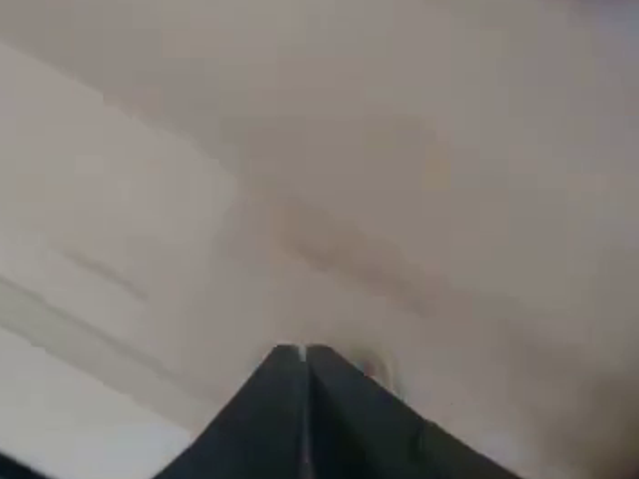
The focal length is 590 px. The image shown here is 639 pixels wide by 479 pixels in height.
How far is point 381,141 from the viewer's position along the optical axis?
227 millimetres

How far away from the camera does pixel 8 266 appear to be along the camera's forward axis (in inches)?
9.53

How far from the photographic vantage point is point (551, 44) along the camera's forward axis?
21.6 cm

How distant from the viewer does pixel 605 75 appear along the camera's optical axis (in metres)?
0.220

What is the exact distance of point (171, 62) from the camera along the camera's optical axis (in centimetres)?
21.7

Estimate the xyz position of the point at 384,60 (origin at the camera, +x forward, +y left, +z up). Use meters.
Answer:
(0.217, -0.022, 0.064)

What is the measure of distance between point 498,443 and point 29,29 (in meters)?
0.259

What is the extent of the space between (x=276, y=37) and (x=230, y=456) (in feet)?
0.594

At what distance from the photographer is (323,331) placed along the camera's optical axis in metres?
0.251

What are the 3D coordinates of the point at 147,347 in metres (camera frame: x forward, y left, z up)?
(0.254, 0.077, -0.049)

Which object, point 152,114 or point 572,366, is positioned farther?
point 572,366

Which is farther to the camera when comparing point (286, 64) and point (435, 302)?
point (435, 302)

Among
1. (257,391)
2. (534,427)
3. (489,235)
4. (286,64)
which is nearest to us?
(257,391)

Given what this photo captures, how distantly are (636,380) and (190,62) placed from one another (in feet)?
0.725

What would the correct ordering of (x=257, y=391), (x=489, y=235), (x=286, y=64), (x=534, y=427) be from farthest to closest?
(x=534, y=427), (x=489, y=235), (x=286, y=64), (x=257, y=391)

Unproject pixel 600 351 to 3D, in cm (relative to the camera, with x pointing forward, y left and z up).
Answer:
(25.4, -11.3, -4.6)

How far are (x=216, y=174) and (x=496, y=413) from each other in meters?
0.158

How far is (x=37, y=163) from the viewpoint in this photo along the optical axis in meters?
0.228

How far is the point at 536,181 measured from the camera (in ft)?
0.760

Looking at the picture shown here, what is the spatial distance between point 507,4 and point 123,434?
0.241 metres

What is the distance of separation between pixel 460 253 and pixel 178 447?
0.157 m

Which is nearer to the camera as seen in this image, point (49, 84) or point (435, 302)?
point (49, 84)

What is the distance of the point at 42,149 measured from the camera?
0.741 ft
